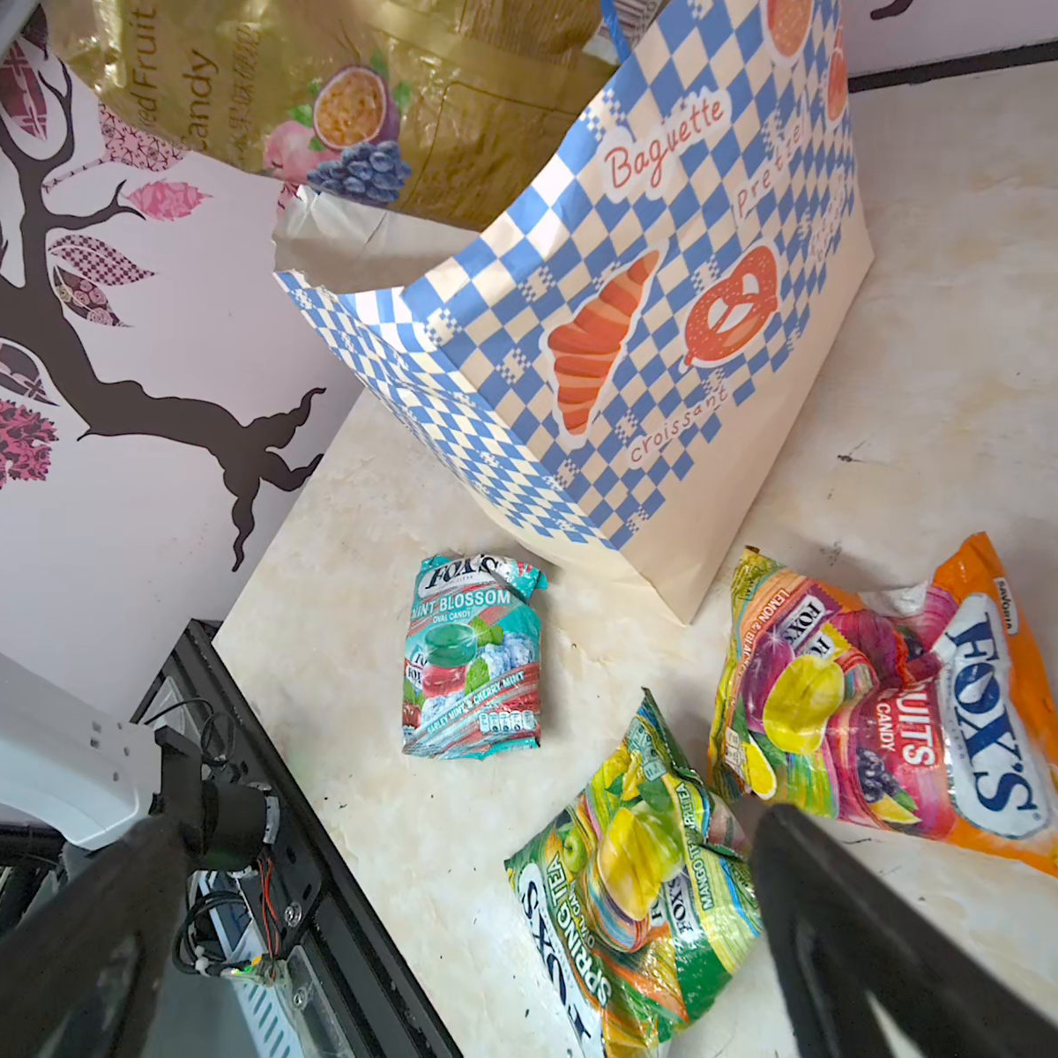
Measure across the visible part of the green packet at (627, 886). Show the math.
Real size ~ 12.4 cm
Edges: (537, 947), (732, 816)
Apparent size = sqrt((732 - 537)**2 + (947 - 816)**2) = 235 px
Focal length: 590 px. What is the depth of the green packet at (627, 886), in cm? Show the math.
Depth = focal length * real size / apparent size = 590 * 12.4 / 235 = 31.1 cm
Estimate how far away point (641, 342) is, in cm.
25.3
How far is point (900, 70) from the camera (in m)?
0.47
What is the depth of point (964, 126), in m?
0.41
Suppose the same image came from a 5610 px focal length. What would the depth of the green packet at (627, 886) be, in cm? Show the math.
Depth = focal length * real size / apparent size = 5610 * 12.4 / 235 = 296.0 cm
